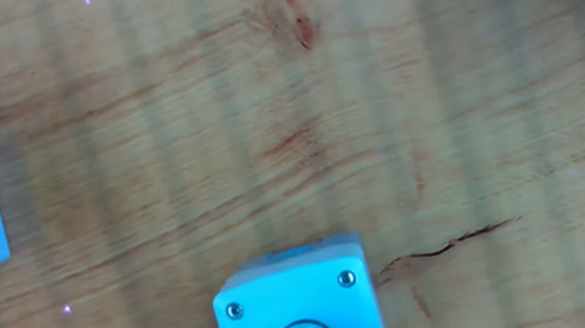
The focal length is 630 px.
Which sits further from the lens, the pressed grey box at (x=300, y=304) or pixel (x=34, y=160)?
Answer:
Pixel (x=34, y=160).
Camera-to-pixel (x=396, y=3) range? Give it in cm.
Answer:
About 34.6 cm.
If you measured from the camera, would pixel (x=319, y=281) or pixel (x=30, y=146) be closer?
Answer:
Pixel (x=319, y=281).
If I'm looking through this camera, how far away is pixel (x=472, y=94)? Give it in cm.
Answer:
About 34.5 cm.
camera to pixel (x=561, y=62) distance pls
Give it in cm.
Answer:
About 34.0 cm.
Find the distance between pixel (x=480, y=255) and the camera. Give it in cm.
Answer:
About 34.9 cm.
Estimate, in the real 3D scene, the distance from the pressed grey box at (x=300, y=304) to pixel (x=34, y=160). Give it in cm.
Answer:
About 17.9 cm.
